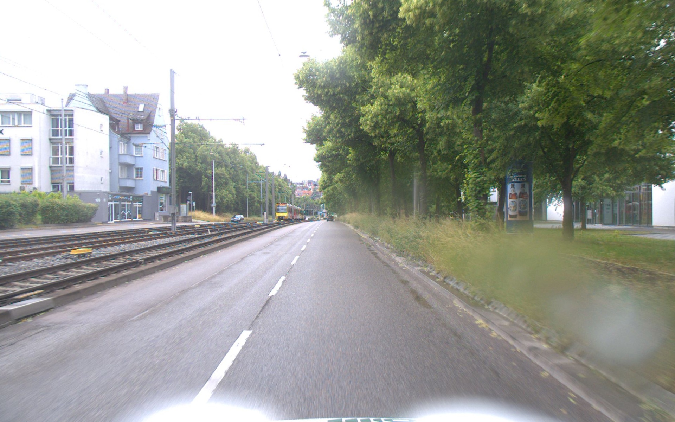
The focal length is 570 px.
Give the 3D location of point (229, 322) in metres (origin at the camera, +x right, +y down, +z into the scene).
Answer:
(-1.50, 1.45, 7.53)

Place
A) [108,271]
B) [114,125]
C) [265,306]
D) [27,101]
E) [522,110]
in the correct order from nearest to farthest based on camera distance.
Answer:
1. [265,306]
2. [108,271]
3. [522,110]
4. [27,101]
5. [114,125]

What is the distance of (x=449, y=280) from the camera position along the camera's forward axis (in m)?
11.6

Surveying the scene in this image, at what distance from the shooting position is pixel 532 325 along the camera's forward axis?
6.93 meters

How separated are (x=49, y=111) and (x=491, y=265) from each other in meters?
68.1

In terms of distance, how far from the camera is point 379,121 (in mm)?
21135

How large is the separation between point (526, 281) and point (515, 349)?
2352mm

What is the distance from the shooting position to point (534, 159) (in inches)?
1164

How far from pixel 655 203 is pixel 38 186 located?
6447cm

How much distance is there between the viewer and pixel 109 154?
237 feet

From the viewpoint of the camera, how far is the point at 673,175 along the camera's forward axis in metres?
22.0

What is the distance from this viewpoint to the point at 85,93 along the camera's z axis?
7531 centimetres

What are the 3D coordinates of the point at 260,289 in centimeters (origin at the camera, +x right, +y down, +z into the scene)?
(-155, 147, 1066)

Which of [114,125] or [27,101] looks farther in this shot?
[114,125]

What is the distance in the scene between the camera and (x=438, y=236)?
13831 mm

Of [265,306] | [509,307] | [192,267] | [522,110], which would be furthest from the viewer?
[522,110]

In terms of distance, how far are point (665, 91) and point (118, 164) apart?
2781 inches

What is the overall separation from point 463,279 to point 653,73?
7339 millimetres

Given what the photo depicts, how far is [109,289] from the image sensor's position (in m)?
10.4

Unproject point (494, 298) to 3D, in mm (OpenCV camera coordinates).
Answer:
(2339, 1325, 8744)

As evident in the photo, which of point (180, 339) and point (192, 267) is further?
point (192, 267)

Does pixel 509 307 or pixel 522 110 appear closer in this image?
pixel 509 307

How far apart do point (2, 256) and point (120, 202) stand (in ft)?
170
